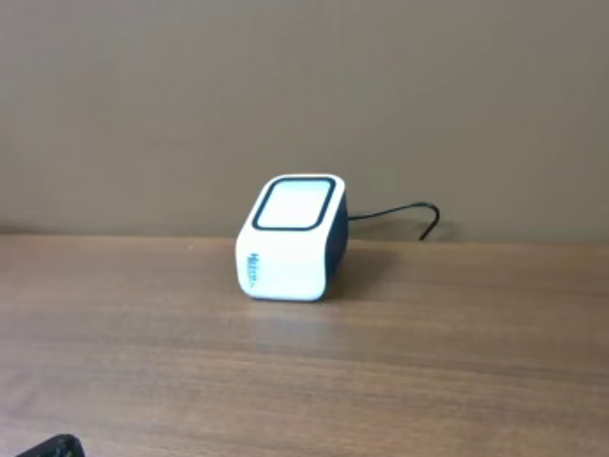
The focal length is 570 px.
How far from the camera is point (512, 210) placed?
0.591 metres

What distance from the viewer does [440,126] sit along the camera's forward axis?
1.920 feet

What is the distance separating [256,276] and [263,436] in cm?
19.3

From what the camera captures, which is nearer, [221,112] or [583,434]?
[583,434]

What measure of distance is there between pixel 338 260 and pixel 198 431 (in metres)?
0.223

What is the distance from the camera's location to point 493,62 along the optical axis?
0.544 meters

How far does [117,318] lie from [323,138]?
0.281m

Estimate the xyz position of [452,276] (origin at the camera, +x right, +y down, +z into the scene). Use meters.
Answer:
(0.144, 0.046, 0.544)

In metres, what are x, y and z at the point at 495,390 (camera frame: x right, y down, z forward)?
(0.132, 0.112, 0.380)

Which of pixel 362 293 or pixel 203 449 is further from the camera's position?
pixel 362 293

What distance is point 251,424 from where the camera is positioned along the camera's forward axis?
387 millimetres

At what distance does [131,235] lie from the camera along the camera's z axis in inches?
30.79

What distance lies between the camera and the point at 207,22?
0.632 meters

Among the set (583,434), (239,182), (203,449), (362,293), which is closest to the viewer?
(583,434)

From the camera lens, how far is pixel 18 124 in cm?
77.3

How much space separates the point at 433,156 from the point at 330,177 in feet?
0.367

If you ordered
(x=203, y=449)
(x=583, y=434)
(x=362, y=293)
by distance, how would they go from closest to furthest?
(x=583, y=434)
(x=203, y=449)
(x=362, y=293)

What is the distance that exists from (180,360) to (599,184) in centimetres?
43.1

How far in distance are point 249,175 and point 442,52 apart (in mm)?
261

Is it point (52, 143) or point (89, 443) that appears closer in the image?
point (89, 443)

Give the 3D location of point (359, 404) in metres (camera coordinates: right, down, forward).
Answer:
(0.038, 0.122, 0.389)

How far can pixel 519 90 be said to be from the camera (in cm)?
54.5

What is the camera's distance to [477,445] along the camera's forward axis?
13.23 inches
